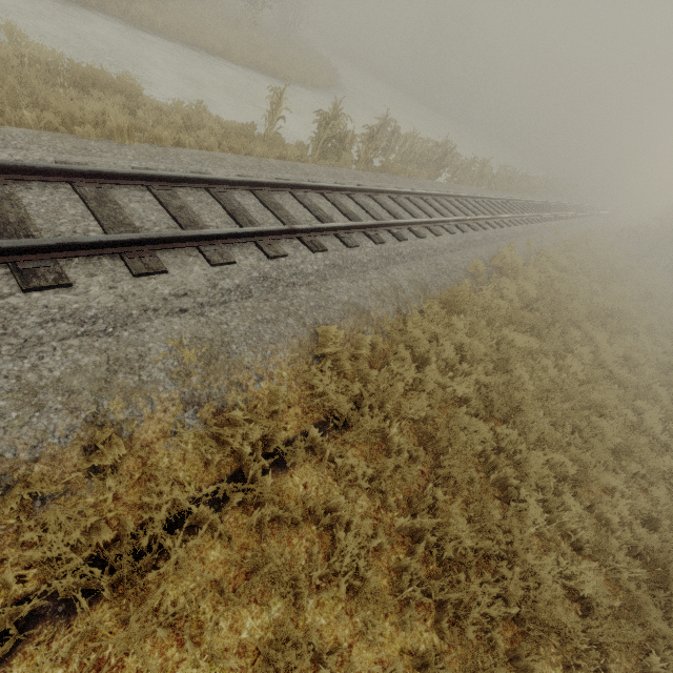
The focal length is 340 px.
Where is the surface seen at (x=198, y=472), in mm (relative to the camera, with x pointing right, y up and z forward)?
(-1417, -1396, 3449)

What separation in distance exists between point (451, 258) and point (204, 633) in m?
9.13

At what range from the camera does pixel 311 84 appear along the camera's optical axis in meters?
21.8

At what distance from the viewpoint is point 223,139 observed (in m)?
8.52

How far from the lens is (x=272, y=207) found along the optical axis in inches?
255

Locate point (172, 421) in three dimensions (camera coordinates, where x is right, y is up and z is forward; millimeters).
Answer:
(-1647, -852, 3389)

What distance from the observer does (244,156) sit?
27.3 feet

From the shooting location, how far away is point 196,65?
1425 cm

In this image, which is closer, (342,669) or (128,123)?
(342,669)

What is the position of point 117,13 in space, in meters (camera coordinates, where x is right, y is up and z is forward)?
(-9.02, 13.30, 13.84)

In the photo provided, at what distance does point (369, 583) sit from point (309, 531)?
76 cm

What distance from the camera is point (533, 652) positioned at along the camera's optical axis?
144 inches

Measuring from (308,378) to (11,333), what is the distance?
2.98 meters

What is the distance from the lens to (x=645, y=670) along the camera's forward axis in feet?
13.1

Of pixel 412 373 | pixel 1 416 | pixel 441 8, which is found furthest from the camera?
pixel 441 8

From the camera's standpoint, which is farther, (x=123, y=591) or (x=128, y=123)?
(x=128, y=123)

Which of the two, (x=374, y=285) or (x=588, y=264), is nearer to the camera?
(x=374, y=285)

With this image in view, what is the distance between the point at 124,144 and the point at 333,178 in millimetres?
5317

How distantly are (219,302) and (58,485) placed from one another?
250cm

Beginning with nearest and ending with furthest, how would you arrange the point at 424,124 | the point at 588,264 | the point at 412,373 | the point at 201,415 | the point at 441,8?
the point at 201,415
the point at 412,373
the point at 588,264
the point at 424,124
the point at 441,8

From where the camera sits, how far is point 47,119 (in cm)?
611

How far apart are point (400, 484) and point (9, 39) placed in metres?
12.2
